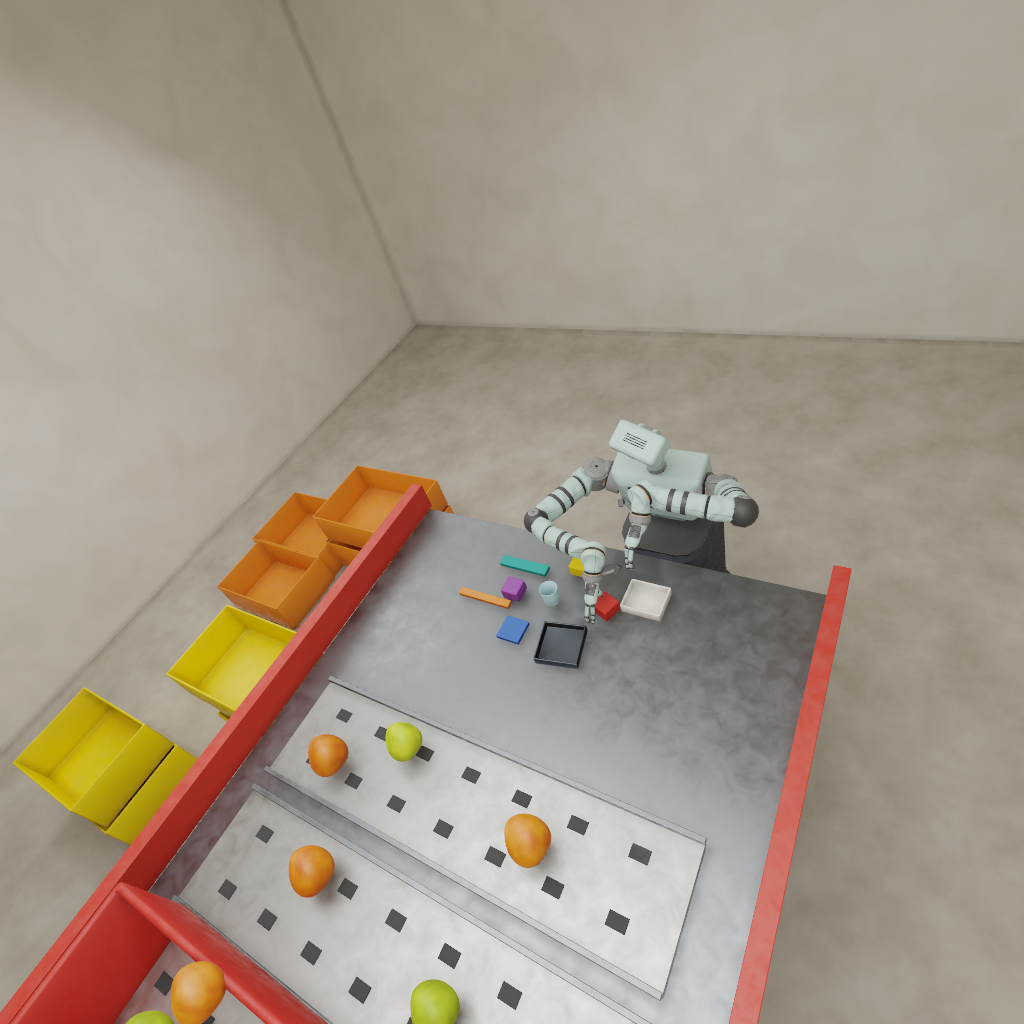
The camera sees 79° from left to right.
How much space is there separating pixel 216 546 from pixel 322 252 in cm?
244.4

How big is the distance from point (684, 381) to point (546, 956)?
3606 millimetres

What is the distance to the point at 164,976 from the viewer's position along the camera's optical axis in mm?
1648

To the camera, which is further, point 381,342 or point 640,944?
point 381,342

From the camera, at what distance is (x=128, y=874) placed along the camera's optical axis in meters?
1.798

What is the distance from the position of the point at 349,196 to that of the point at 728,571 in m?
4.288

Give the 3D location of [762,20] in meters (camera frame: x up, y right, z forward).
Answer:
(2.528, 1.288, 3.162)

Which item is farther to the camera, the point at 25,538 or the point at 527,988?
the point at 25,538

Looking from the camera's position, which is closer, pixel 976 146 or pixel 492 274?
pixel 976 146

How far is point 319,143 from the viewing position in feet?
15.426

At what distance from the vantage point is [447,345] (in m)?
5.538

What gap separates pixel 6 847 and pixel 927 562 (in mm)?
4762

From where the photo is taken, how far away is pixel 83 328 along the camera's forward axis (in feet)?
11.696

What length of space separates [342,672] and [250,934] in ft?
2.643

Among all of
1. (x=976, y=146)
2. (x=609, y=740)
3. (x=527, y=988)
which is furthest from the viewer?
(x=976, y=146)

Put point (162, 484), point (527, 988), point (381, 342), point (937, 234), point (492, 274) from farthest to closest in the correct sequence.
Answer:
point (381, 342) → point (492, 274) → point (162, 484) → point (937, 234) → point (527, 988)

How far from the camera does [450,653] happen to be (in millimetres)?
2170

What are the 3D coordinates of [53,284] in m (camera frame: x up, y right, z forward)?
(1.259, -2.538, 3.403)

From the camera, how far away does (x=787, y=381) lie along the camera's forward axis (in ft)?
13.128

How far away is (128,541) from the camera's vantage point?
13.105ft

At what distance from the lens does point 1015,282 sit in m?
3.483

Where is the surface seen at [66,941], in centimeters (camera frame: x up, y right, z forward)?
(-118.1, -122.5, 169.1)

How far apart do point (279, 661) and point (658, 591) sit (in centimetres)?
135.4
